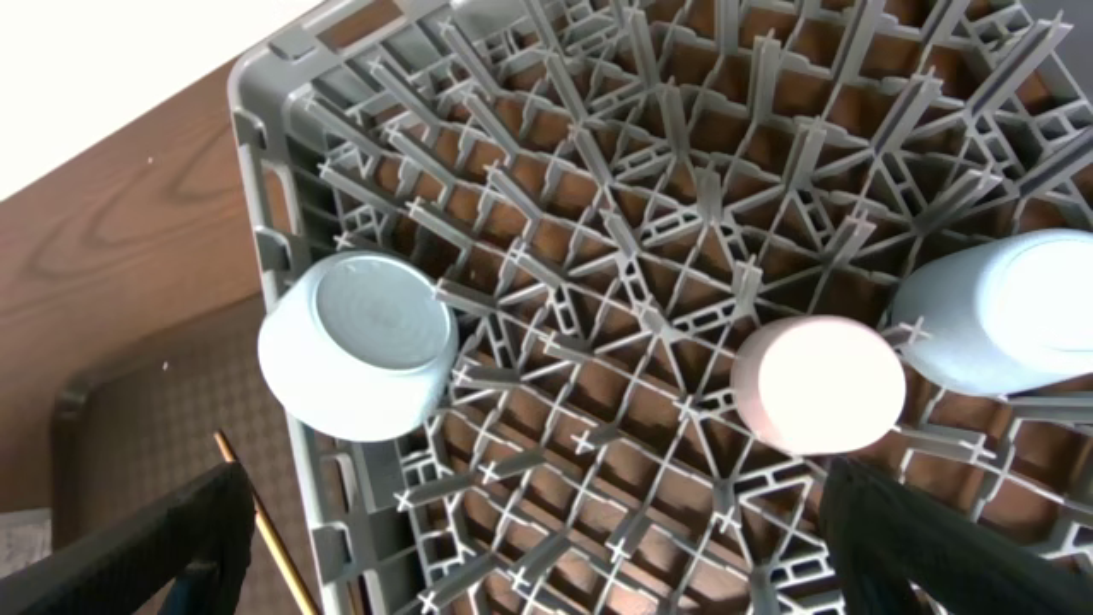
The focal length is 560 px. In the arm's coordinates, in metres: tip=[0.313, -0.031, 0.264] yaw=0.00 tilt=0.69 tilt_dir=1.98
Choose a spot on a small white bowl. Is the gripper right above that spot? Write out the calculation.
Small white bowl: at (359, 339)
Where the gripper would land: (675, 442)
Offset right in the image ~ -0.155 m
Offset up in the image ~ 0.054 m
Image right, in the arm's axes = (cos(yaw), sin(yaw)) = (cos(0.00), sin(0.00)) = (1.000, 0.000)
Image up, in the arm's axes = (-sin(yaw), cos(yaw)) = (0.000, 1.000)
Move = offset right * image right + offset up * image up = -0.155 * (1.000, 0.000) + 0.054 * (0.000, 1.000) = (-0.155, 0.054) m
New position = tip + move = (0.313, -0.031) + (-0.155, 0.054) = (0.158, 0.023) m
Distance to move = sqrt((-0.155)**2 + 0.054**2) = 0.164 m
Lined up (within 0.02 m)? 0.164 >= 0.02, so no
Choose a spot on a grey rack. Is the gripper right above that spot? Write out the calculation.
Grey rack: at (661, 173)
Where the gripper would land: (675, 442)
Offset right in the image ~ -0.003 m
Offset up in the image ~ 0.175 m
Image right, in the arm's axes = (cos(yaw), sin(yaw)) = (cos(0.00), sin(0.00)) = (1.000, 0.000)
Image up, in the arm's axes = (-sin(yaw), cos(yaw)) = (0.000, 1.000)
Move = offset right * image right + offset up * image up = -0.003 * (1.000, 0.000) + 0.175 * (0.000, 1.000) = (-0.003, 0.175) m
New position = tip + move = (0.313, -0.031) + (-0.003, 0.175) = (0.310, 0.144) m
Distance to move = sqrt((-0.003)**2 + 0.175**2) = 0.175 m
Lined up (within 0.02 m)? 0.175 >= 0.02, so no
